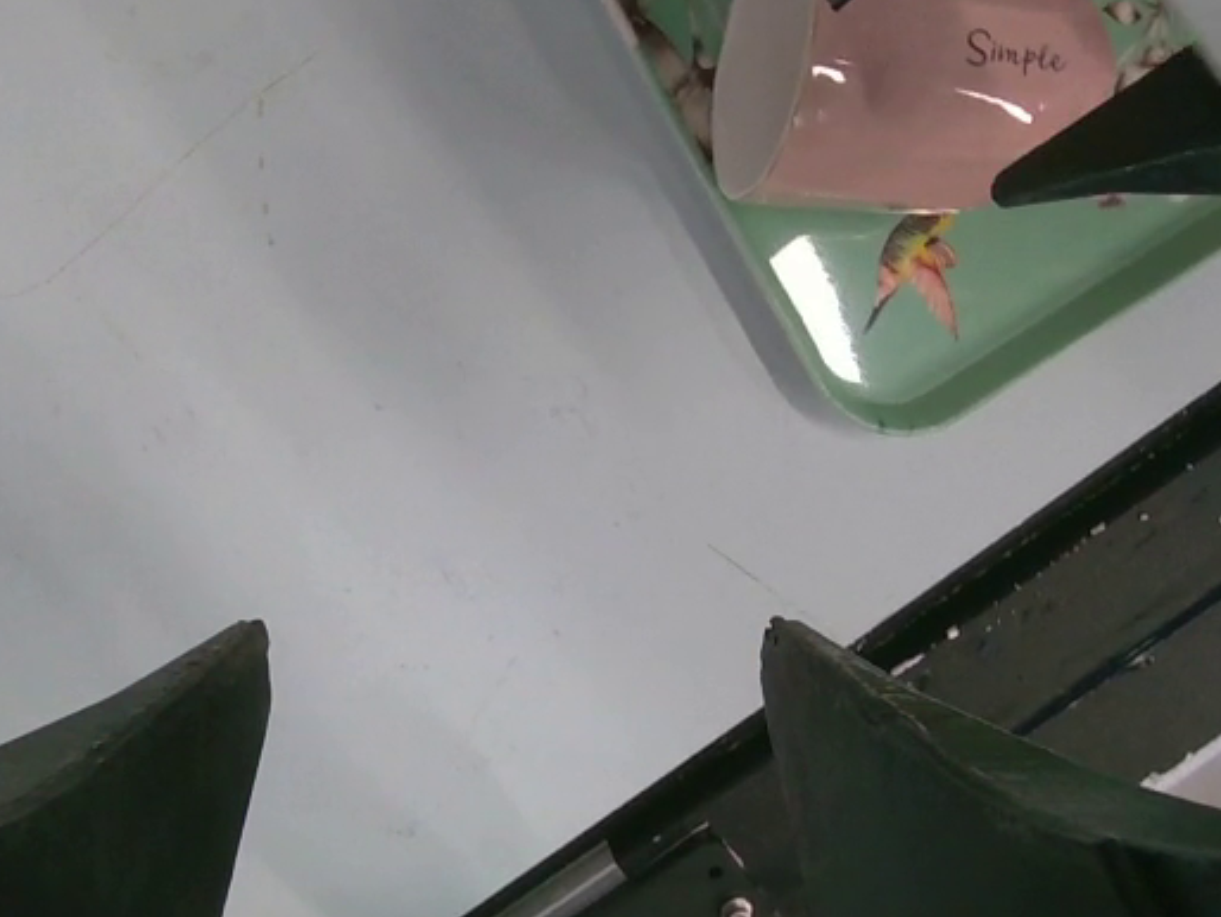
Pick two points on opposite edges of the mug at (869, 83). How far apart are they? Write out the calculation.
Real size ≈ 12.3 cm
Edge pixels: (716, 83), (1112, 83)
Apparent size = 1112 - 716 = 396 px
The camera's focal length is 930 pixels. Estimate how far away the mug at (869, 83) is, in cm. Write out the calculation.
Depth = focal length · real size / apparent size = 930 · 12.3 / 396 = 28.9 cm
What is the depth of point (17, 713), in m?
0.36
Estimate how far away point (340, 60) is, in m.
0.33
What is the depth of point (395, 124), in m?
0.34
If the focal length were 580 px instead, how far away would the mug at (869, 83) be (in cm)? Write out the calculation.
Depth = focal length · real size / apparent size = 580 · 12.3 / 396 = 18.0 cm
